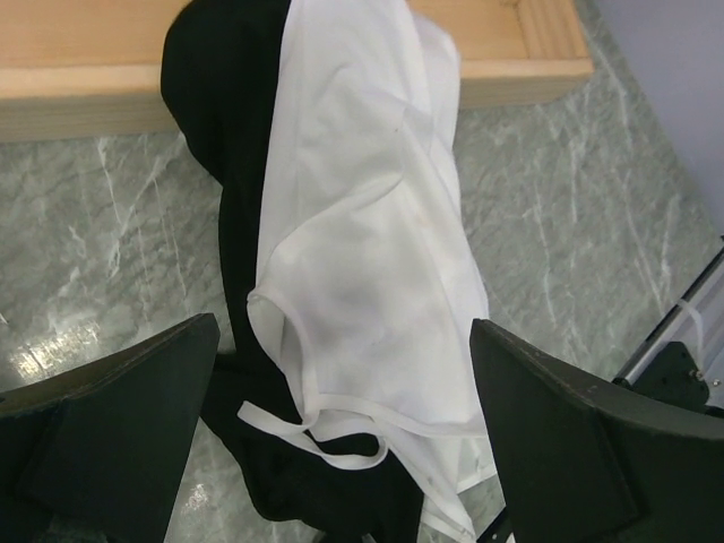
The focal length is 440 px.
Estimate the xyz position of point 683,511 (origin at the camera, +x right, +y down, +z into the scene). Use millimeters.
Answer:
(41, 30, 55)

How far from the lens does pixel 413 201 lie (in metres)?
0.288

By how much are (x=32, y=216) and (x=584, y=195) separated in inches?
17.50

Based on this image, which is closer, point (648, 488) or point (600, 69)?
point (648, 488)

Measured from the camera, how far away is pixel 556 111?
16.89 inches

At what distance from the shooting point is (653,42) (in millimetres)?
472

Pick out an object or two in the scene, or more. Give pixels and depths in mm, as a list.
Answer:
- white cloth (373, 225): 283 mm

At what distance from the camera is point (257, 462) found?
26.0 centimetres

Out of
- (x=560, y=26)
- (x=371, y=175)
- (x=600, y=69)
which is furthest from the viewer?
(x=600, y=69)

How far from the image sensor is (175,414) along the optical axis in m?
0.117

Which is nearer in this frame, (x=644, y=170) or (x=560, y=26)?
(x=560, y=26)

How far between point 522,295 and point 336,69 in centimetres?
24.4

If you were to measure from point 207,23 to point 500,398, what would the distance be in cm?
23.3

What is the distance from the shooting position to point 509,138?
0.400 meters

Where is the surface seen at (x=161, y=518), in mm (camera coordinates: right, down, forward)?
(-50, 61, 110)

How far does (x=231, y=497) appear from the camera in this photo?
27.1cm

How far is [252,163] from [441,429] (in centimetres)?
20.8

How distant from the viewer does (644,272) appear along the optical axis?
44.7cm
